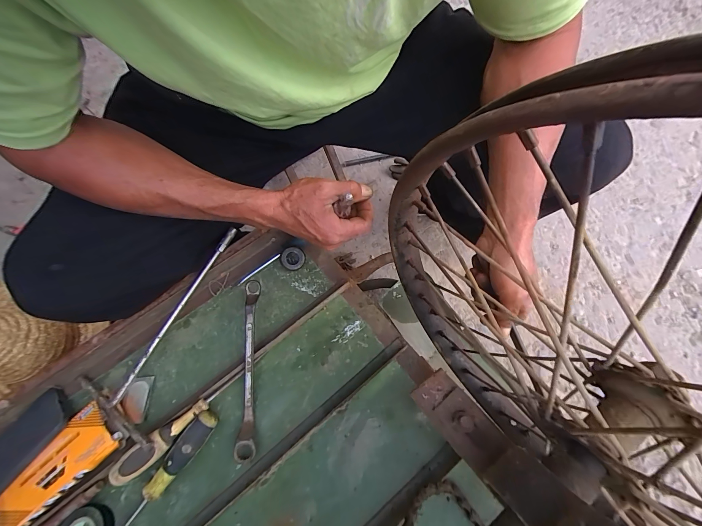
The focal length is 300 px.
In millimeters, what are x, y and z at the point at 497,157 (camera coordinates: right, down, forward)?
(177, -127, 357)

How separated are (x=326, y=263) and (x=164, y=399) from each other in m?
0.297

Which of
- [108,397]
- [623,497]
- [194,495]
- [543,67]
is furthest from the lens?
[108,397]

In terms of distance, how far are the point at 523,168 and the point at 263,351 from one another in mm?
400

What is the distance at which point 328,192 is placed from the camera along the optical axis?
33.6 cm

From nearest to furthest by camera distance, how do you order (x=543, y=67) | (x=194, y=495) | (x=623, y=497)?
1. (x=623, y=497)
2. (x=543, y=67)
3. (x=194, y=495)

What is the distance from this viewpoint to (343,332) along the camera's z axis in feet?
1.377

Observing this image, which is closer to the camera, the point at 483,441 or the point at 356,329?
the point at 483,441

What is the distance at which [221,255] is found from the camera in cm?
48.4

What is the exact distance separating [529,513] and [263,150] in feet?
1.579

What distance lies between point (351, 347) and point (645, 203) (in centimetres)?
98.4

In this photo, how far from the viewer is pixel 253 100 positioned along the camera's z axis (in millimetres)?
293

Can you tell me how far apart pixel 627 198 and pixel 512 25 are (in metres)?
0.835

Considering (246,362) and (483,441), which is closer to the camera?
(483,441)

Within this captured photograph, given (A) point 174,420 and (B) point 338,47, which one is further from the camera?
(A) point 174,420

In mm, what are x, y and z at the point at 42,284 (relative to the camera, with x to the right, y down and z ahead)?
(-359, 25, 345)

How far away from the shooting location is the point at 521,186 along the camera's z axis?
344mm

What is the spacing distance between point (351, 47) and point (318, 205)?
0.152 m

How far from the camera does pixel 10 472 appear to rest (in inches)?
14.50

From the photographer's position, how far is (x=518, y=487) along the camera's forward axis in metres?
0.205

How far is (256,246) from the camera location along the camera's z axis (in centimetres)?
50.1

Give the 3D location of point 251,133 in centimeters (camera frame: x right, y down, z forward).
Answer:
(-14.5, -18.9, 43.3)

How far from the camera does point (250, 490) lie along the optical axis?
338 millimetres
